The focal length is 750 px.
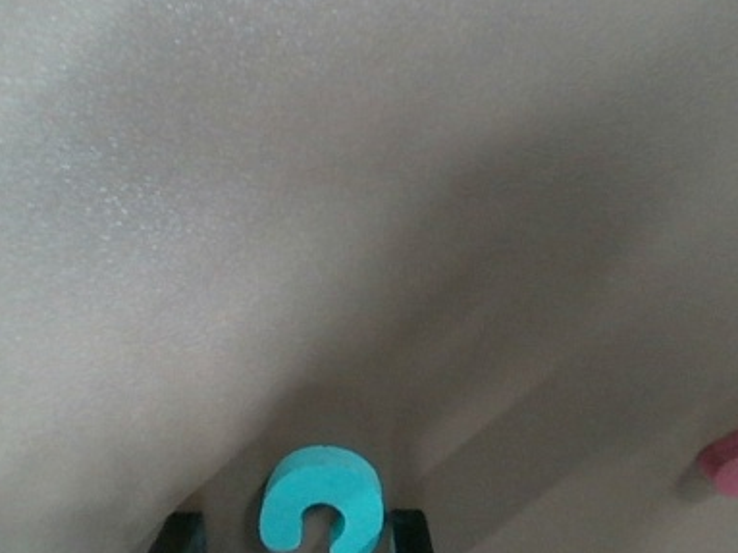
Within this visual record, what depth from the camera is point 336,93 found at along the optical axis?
138mm

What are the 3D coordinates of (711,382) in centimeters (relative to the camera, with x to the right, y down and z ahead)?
(7.1, 2.2, 15.7)

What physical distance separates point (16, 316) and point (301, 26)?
7.8 cm

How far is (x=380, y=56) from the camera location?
137mm

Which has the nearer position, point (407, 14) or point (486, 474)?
point (407, 14)

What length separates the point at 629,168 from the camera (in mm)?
146

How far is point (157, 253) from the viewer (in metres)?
0.142

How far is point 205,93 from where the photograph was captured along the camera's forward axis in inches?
5.35

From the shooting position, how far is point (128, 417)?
148 mm

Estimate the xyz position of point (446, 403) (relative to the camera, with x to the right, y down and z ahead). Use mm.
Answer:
(16, 26, 153)

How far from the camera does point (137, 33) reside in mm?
133

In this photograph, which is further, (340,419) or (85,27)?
(340,419)

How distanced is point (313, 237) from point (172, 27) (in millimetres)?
46

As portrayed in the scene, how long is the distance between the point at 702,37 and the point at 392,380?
0.088 metres

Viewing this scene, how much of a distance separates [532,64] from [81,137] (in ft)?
0.279

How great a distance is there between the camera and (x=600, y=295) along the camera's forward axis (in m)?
0.151

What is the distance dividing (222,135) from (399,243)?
39 mm

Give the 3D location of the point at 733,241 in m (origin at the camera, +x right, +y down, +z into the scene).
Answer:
(0.073, -0.007, 0.151)

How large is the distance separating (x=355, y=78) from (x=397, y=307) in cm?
4.5

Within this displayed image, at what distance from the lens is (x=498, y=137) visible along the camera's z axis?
0.142 meters

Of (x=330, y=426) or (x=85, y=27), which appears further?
(x=330, y=426)
